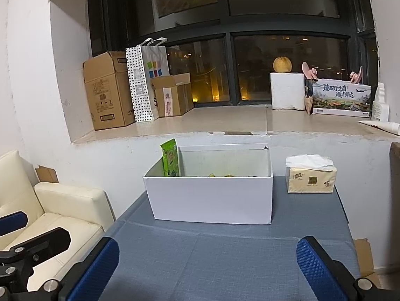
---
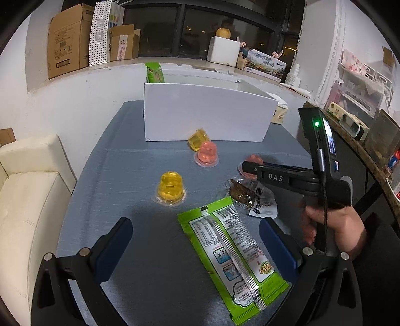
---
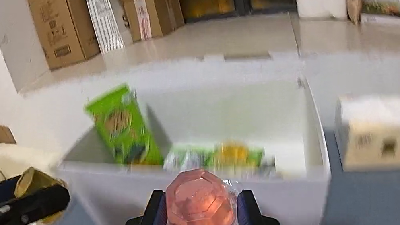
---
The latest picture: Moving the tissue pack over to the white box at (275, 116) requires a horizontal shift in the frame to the left.
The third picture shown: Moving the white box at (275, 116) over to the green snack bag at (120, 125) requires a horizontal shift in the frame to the left.
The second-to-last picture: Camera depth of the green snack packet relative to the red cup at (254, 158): closer.
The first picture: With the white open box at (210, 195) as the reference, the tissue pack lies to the right in the picture.
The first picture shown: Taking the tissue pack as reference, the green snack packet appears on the left side in the photo.
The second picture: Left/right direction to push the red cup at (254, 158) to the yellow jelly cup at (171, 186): left.
